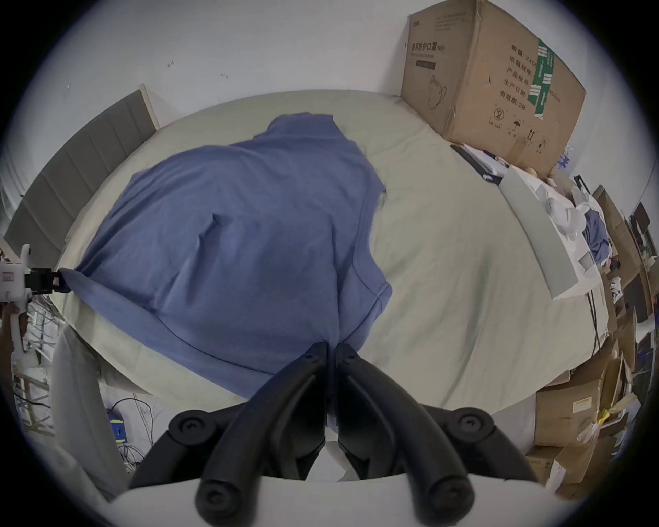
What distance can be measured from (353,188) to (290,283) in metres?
0.158

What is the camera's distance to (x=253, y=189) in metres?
0.251

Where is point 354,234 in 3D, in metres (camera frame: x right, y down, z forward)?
(0.029, -0.033, 0.219)

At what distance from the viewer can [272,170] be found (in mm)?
269

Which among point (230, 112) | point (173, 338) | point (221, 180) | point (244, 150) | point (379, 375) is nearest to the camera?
point (379, 375)

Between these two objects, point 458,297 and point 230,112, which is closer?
point 458,297

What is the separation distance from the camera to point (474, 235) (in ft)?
0.761

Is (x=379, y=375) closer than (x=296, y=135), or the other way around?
(x=379, y=375)

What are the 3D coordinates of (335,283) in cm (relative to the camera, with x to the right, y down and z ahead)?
(0.6, 1.9, 18.7)

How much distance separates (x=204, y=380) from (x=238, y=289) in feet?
0.327

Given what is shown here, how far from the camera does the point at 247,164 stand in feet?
0.915

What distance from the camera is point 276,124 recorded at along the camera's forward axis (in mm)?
338

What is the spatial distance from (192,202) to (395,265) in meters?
0.304

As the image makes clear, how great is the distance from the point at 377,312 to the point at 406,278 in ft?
0.175

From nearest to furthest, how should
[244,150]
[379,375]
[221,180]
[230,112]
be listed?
[379,375]
[221,180]
[244,150]
[230,112]

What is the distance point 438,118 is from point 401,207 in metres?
0.467

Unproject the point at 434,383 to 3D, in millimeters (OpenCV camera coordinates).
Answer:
(98, 111, 143)

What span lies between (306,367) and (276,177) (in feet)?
0.851

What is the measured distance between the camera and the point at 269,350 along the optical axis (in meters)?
0.157

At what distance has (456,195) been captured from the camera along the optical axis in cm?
27.4

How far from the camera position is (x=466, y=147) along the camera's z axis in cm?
37.3

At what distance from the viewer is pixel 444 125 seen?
403 millimetres
